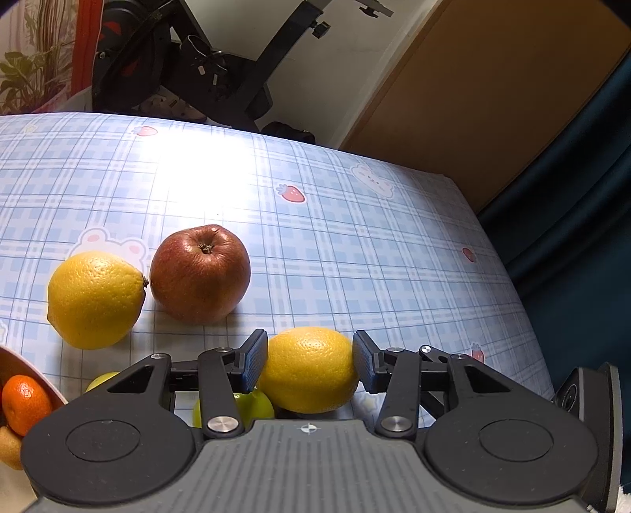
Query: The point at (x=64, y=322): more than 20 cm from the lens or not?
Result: No
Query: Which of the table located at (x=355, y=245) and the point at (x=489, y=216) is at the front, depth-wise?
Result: table located at (x=355, y=245)
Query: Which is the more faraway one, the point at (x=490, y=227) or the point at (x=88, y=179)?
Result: point at (x=490, y=227)
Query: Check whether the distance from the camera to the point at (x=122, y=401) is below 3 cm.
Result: No
